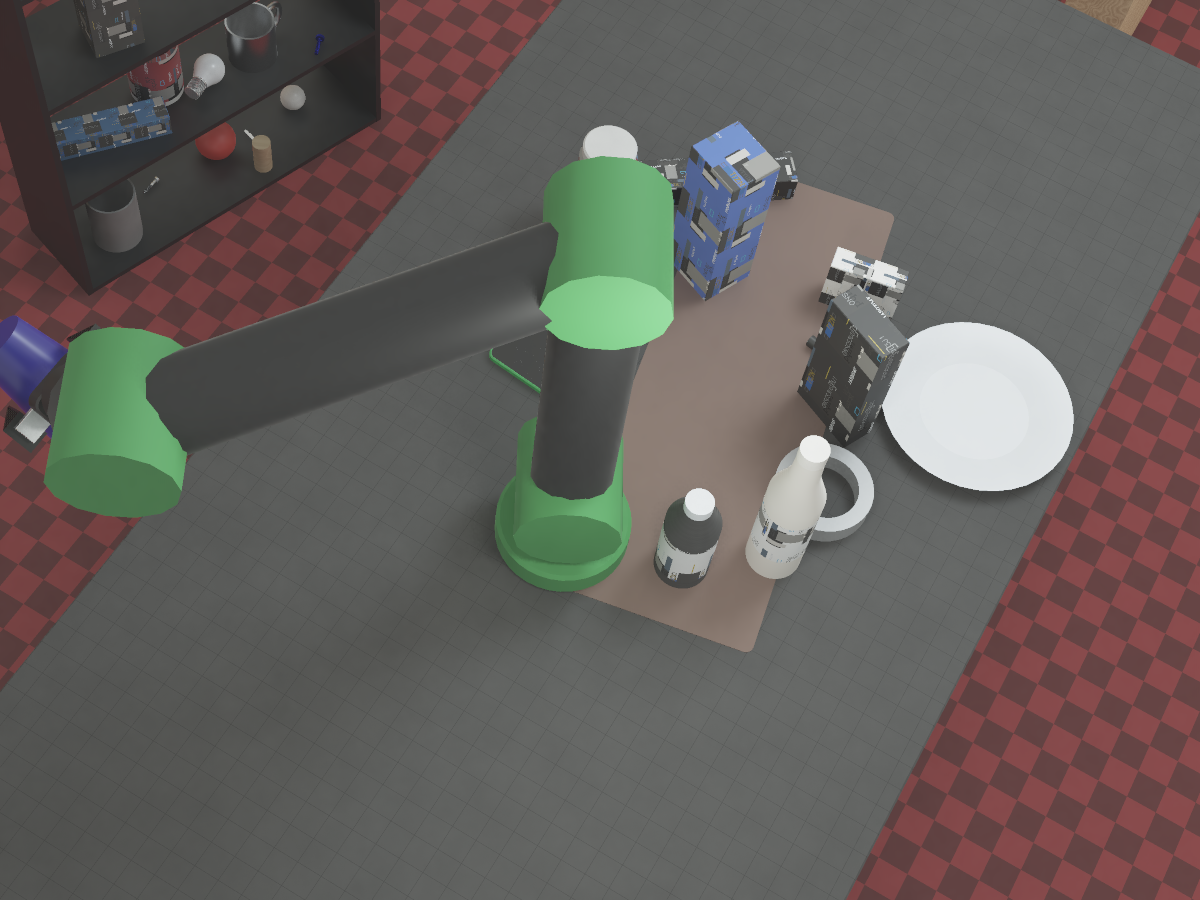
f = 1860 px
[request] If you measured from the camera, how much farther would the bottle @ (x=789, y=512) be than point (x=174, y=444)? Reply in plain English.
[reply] Depth difference is 0.36 meters.
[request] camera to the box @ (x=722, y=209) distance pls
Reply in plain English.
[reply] Maybe 2.00 meters.
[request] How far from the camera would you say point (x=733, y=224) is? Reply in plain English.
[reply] About 2.03 meters from the camera.
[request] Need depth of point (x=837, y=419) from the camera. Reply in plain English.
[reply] Roughly 2.05 meters from the viewpoint.
